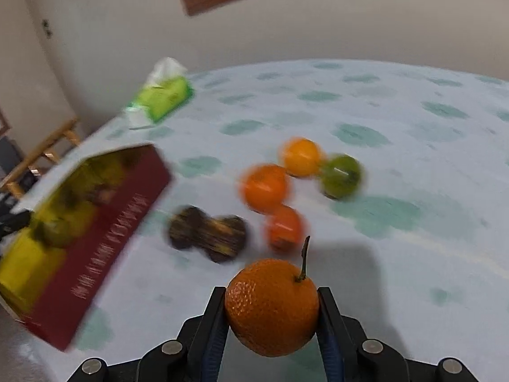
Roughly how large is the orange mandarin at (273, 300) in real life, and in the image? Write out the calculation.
True span ≈ 3.6 cm
Edge pixels: (225, 308), (317, 293)
Apparent span = √((317 − 225)² + (308 − 293)²) = 93 px
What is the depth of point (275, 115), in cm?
36.3
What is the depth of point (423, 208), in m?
0.191
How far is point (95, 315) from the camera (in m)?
0.193
